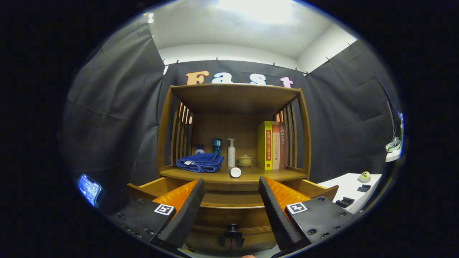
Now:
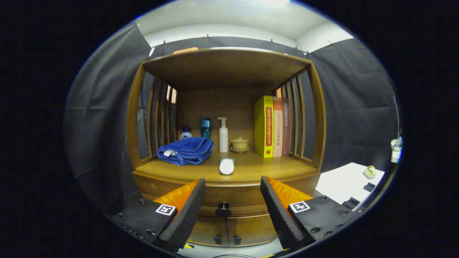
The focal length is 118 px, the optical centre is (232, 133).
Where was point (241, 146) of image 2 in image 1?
[246, 162]
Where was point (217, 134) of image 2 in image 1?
[226, 152]
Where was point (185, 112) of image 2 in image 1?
[200, 133]
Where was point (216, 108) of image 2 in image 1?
[225, 130]
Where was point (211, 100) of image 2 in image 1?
[222, 123]
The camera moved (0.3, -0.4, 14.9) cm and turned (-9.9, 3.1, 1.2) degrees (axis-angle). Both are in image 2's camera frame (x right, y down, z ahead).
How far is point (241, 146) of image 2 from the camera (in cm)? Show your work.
In image 1: (246, 162)
Lens distortion: too large to triangulate
Depth ≈ 59.6 cm
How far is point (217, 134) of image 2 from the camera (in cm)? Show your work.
In image 1: (226, 152)
Lens distortion: small
Without the rotation = (226, 152) rotated by (9.9, -3.1, -1.2) degrees = (220, 132)
Disparity in x = 220 - 217 = 3 px, too small to triangulate
Depth ≈ 68.4 cm
